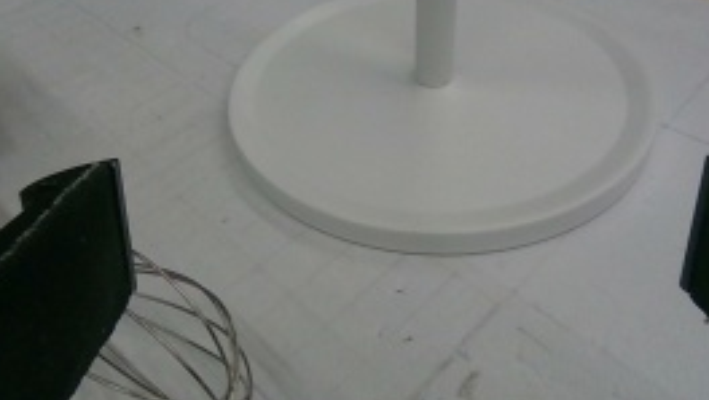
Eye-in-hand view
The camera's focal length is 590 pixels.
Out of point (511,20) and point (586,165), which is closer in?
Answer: point (586,165)
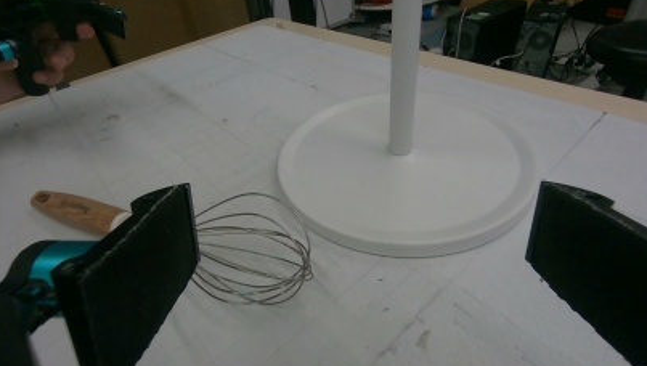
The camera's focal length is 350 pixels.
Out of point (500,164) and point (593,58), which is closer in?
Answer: point (500,164)
